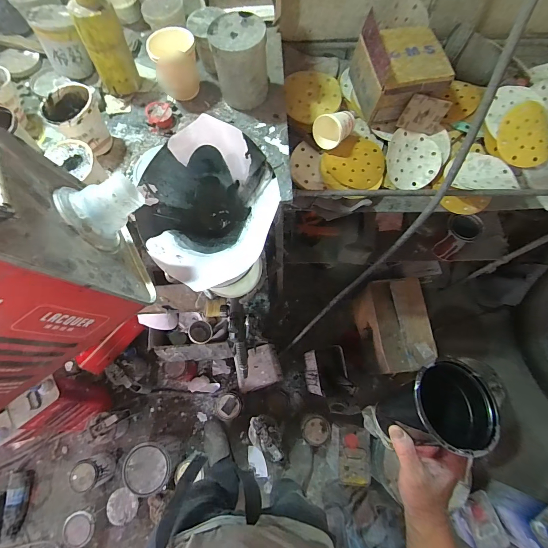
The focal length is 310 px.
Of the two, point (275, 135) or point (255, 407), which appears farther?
point (255, 407)

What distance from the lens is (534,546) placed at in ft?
3.253

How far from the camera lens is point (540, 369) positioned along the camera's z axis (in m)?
1.356

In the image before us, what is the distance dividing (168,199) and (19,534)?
5.068ft

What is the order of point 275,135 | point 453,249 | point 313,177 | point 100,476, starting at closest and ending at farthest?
1. point 275,135
2. point 313,177
3. point 453,249
4. point 100,476

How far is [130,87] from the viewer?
20.97 inches

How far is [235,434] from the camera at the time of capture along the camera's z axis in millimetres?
1251

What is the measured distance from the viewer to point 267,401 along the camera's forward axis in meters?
1.289

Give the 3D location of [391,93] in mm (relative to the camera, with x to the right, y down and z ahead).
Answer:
(244, -375, 648)

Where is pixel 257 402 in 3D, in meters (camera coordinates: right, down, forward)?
(-0.067, 0.532, 1.290)

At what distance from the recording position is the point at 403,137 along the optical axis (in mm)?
731

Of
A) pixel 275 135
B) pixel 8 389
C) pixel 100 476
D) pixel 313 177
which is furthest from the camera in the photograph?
pixel 100 476

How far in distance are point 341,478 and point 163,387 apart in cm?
76.5

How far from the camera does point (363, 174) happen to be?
707 mm

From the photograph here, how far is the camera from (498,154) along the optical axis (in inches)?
28.84

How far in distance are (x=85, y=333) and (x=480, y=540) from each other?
1.490m

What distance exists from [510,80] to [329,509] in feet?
4.899

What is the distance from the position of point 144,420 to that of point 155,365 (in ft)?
0.703

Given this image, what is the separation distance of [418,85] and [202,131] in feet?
1.955

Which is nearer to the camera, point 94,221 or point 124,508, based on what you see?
point 94,221

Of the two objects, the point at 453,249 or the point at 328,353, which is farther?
the point at 328,353

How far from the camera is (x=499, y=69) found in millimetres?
512

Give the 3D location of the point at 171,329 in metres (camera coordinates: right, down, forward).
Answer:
(-0.327, 0.180, 1.001)
